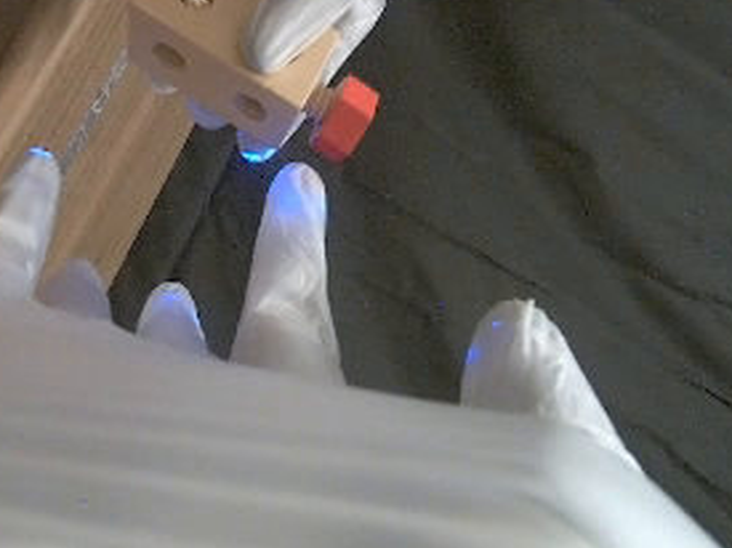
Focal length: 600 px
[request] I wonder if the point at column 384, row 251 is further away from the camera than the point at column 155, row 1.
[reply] yep
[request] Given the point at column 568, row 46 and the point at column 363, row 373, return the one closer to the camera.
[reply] the point at column 363, row 373
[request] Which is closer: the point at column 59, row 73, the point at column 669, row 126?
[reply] the point at column 59, row 73
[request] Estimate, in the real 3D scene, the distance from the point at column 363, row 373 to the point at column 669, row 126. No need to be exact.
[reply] approx. 478 millimetres
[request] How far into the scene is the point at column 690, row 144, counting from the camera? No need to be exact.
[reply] approx. 824 millimetres
